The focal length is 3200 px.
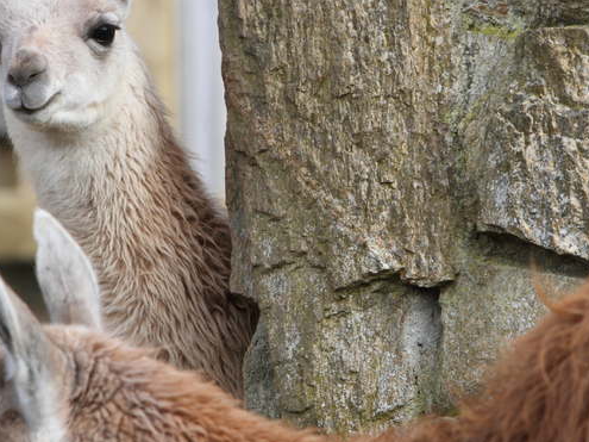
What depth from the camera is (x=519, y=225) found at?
9.61 metres

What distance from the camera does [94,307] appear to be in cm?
915

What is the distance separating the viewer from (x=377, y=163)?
10103 mm

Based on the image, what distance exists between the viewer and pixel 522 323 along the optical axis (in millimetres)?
9674

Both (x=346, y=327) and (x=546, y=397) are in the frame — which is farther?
(x=346, y=327)

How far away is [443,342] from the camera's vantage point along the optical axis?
32.4 ft

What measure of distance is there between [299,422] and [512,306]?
85cm

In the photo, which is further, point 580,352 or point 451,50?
point 451,50

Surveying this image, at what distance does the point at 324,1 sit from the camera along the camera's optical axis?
33.6 feet

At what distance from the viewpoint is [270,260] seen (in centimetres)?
1044

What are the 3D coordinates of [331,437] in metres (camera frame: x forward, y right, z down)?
(9.21, 0.11, 0.62)

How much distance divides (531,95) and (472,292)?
0.67 metres

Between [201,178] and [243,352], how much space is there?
4.95 feet

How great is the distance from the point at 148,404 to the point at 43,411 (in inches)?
10.3

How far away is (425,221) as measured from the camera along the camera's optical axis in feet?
32.8

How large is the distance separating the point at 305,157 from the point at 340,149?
6.3 inches

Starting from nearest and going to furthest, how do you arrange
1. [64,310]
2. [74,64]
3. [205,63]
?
[64,310], [74,64], [205,63]

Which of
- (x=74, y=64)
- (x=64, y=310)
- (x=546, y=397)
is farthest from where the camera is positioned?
(x=74, y=64)

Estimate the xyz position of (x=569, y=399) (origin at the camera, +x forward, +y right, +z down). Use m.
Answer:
(7.56, 0.65, 0.42)

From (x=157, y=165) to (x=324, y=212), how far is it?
10.3ft

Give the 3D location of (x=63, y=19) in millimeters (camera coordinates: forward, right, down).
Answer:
(13297, -961, -837)

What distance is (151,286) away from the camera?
1228 centimetres

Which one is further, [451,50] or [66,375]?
[451,50]
